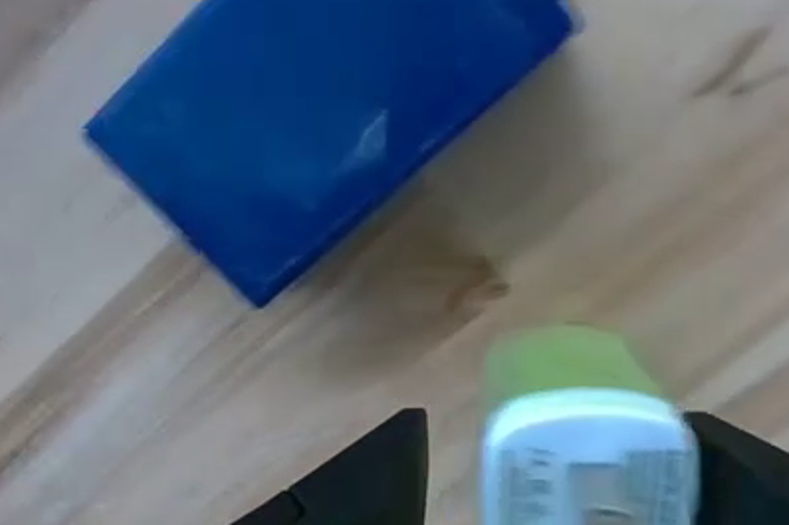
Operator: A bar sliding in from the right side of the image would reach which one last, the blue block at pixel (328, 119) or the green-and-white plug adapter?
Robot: the blue block
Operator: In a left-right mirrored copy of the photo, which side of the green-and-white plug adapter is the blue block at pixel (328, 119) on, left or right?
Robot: right
